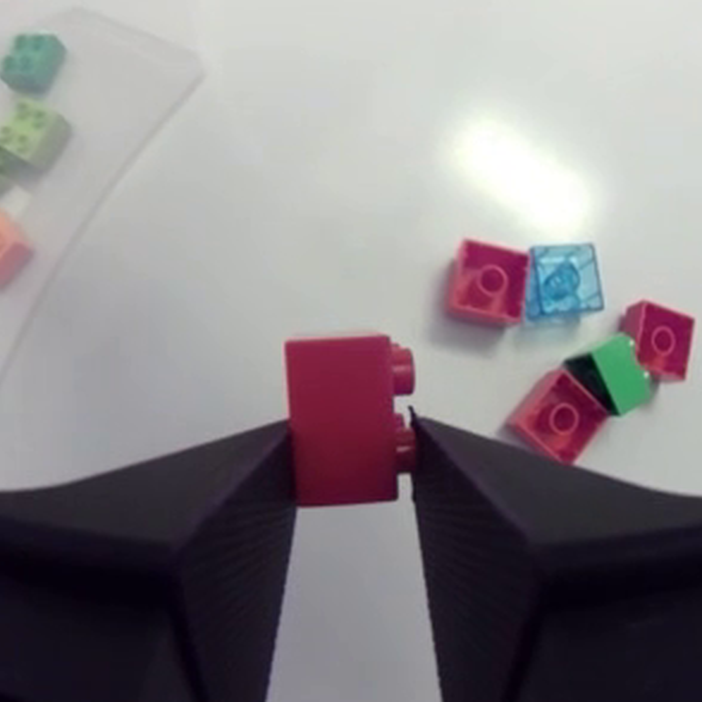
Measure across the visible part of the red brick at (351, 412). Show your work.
True size ~ 3.2 cm
Opposite edges: (348, 338), (355, 503)
Size in pixels = sqrt((355 - 348)**2 + (503 - 338)**2) = 165 px
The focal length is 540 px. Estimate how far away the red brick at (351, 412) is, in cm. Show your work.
Distance from the camera = focal length * true size / size in pixels = 540 * 3.2 / 165 = 10.5 cm
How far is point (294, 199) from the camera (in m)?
0.259
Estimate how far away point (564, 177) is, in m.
0.263
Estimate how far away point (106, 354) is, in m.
0.241
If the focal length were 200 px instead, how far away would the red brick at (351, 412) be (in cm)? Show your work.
Distance from the camera = focal length * true size / size in pixels = 200 * 3.2 / 165 = 3.9 cm
